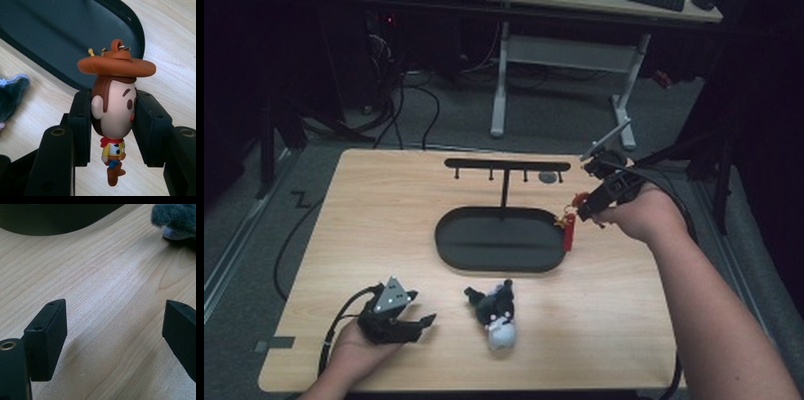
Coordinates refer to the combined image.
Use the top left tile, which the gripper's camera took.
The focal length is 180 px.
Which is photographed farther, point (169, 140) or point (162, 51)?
point (162, 51)

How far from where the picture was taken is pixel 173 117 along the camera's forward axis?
11.83 inches

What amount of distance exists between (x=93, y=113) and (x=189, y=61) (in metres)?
0.269

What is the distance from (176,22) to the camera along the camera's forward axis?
299mm

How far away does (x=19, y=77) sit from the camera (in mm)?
305

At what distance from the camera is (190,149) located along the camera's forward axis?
6.2 cm

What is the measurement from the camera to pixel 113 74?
8.8 centimetres

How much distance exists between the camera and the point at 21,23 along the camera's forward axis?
0.304 metres

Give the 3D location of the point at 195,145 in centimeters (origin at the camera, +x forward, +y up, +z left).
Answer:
(6.5, -1.7, -3.6)

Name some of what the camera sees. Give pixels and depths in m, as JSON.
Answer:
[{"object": "tray", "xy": [60, 37], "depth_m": 0.302}]

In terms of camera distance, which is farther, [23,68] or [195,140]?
[23,68]

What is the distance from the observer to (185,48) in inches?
11.78

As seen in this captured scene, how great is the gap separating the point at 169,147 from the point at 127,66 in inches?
1.59

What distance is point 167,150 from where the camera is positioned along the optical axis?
0.074 meters

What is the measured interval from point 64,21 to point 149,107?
0.268 m

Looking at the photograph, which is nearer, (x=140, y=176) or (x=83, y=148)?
(x=83, y=148)

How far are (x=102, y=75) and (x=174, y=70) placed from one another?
244 mm

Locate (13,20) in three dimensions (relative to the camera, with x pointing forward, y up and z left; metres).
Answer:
(0.304, 0.133, 0.146)
